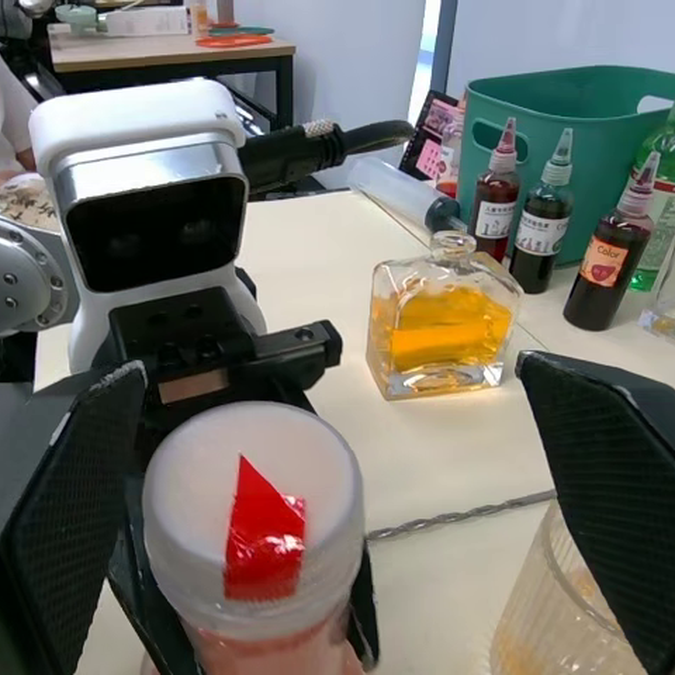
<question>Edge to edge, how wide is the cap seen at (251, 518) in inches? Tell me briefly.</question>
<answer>1.4 in, roughly.</answer>
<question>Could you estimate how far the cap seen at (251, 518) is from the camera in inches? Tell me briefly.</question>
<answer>It's roughly 3.4 in from the lens.</answer>
